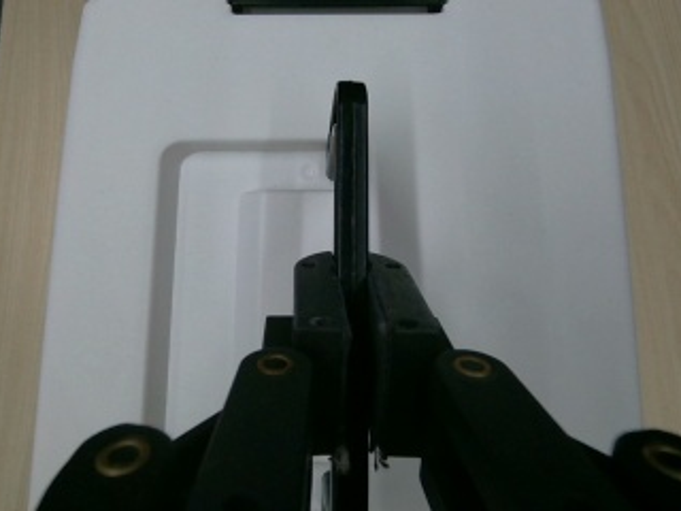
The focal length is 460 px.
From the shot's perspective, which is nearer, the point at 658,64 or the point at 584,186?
the point at 584,186

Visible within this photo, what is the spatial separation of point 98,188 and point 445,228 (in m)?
0.098

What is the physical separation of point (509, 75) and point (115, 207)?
0.116m

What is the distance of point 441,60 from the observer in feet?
0.437

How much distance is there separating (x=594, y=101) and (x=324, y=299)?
3.94 inches

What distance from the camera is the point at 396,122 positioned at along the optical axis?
0.432ft

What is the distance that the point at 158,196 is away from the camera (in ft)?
0.418

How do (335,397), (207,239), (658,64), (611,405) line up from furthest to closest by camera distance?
(658,64) > (207,239) > (611,405) > (335,397)

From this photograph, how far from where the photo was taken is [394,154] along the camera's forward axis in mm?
131

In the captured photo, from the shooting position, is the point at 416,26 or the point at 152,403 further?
the point at 416,26

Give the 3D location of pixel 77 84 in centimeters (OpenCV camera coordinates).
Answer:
(-8.1, -5.3, 13.6)

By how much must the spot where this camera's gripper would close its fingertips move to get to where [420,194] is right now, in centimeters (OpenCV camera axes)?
(2.3, -2.3, 1.6)

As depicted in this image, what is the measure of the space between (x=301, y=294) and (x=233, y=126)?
2.65 inches

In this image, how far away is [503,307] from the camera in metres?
0.119

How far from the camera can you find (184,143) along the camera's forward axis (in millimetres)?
131

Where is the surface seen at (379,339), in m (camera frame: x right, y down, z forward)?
(0.006, 0.014, 0.076)

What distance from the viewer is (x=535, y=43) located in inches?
5.28

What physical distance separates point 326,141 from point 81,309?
8.0 centimetres

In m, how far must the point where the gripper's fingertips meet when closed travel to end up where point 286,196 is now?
0.031

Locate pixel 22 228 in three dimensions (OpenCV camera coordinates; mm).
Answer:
(-225, -19, 307)

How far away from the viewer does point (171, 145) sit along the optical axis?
0.427 ft

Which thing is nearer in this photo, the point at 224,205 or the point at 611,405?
the point at 611,405

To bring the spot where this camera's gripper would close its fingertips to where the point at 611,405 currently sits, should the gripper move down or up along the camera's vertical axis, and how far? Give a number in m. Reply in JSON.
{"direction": "down", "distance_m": 0.027}

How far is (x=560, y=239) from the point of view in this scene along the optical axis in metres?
0.122

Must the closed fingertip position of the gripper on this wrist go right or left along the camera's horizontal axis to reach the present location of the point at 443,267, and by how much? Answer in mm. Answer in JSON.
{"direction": "right", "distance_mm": 28}

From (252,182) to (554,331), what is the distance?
87mm

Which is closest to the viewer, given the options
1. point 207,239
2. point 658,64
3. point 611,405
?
point 611,405
